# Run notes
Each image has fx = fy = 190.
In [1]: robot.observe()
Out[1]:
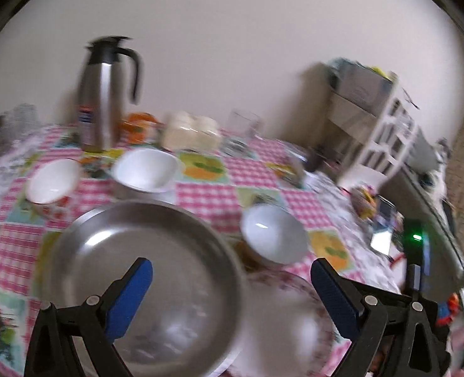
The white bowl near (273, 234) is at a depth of 0.325 meters.
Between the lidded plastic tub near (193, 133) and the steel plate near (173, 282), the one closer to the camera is the steel plate.
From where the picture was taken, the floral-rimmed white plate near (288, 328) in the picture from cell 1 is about 0.209 meters away.
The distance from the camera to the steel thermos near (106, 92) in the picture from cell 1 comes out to 0.311 meters.
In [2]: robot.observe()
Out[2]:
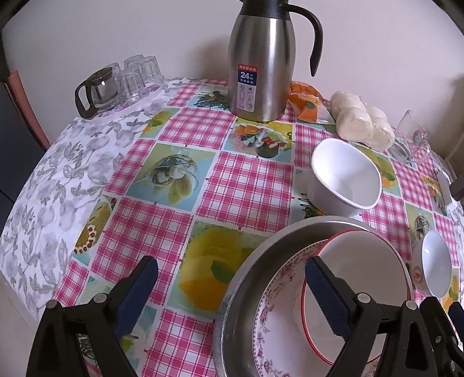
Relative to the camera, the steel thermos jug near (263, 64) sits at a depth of 0.274 meters.
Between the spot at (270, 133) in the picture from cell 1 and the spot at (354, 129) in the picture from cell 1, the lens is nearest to the spot at (354, 129) in the picture from cell 1.
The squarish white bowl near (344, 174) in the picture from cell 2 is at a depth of 0.275 meters.
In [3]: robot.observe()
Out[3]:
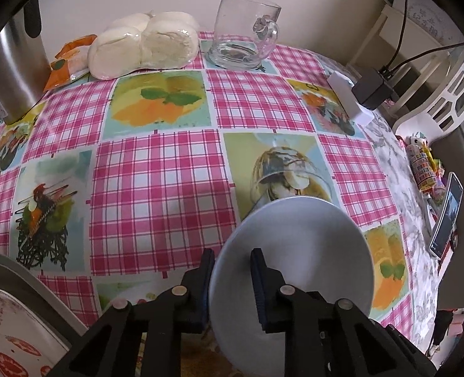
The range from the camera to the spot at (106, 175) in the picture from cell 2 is 0.287 meters.
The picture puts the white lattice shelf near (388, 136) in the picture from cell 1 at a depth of 0.532 meters.
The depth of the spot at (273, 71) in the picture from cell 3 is 0.266 meters.
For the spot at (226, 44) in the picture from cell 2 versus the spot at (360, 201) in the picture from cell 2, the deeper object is the spot at (226, 44) in the picture from cell 2.
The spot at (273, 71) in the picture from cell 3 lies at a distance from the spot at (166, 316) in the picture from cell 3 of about 0.330 meters.
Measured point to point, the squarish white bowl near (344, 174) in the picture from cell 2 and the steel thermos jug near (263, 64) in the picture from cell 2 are 0.225 meters apart.
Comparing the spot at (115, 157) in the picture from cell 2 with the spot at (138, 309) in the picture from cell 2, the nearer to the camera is the spot at (138, 309) in the picture from cell 2.
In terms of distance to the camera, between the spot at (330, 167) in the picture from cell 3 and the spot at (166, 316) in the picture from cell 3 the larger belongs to the spot at (330, 167) in the picture from cell 3.
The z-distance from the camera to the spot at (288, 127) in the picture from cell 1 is 0.733 meters.
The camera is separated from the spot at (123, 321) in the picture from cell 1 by 0.061 meters.
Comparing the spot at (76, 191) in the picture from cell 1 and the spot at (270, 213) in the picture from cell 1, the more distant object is the spot at (270, 213) in the picture from cell 1.
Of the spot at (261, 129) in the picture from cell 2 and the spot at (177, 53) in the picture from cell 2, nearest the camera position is the spot at (261, 129) in the picture from cell 2.
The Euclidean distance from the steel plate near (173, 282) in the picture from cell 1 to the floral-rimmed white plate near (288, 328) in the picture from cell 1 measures 0.171 meters.
